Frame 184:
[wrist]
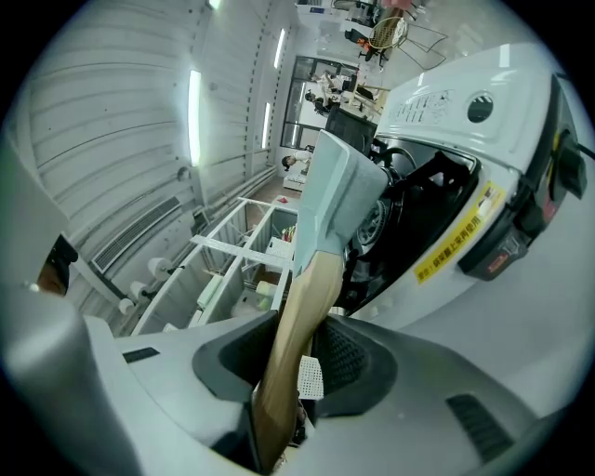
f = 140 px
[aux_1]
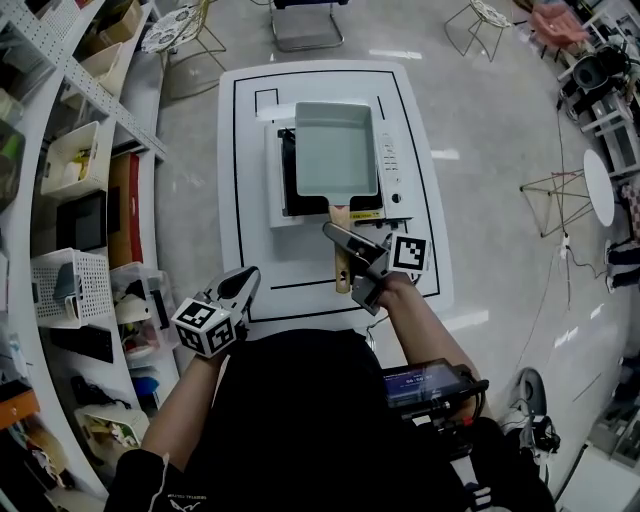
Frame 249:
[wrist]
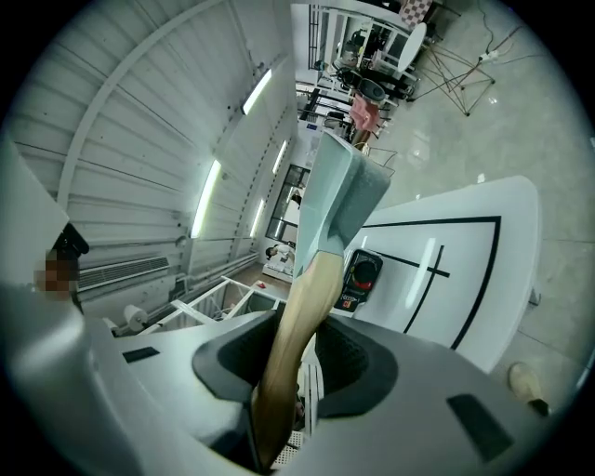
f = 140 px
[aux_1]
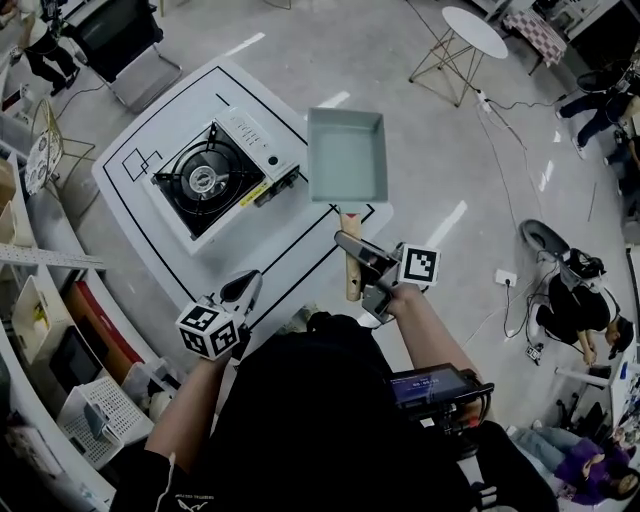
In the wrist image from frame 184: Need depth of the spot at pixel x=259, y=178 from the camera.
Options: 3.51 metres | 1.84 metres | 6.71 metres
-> 3.51 metres
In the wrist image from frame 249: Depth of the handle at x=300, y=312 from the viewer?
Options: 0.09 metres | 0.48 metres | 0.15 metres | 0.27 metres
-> 0.09 metres
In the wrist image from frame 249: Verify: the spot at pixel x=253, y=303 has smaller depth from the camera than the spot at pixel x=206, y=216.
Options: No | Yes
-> Yes
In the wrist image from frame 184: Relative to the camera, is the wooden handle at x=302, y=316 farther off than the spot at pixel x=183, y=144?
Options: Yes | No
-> No
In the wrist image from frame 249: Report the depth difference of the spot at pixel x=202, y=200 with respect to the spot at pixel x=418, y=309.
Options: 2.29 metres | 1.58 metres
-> 1.58 metres
